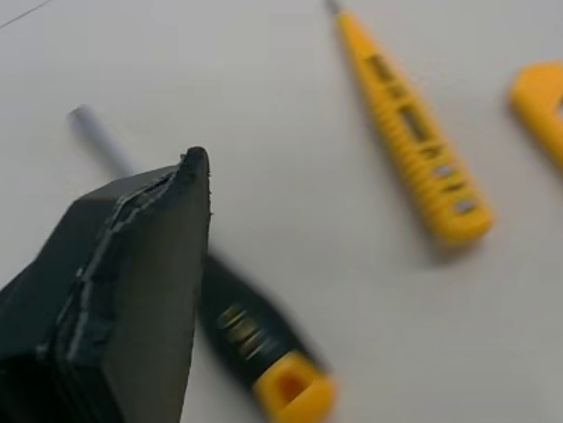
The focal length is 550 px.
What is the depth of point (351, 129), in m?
0.236
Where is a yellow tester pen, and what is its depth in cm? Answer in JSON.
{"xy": [456, 212], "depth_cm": 18.9}
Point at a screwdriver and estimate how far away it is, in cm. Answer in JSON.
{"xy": [256, 343], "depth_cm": 16.5}
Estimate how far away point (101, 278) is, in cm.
6.0
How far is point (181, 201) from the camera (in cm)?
8.1
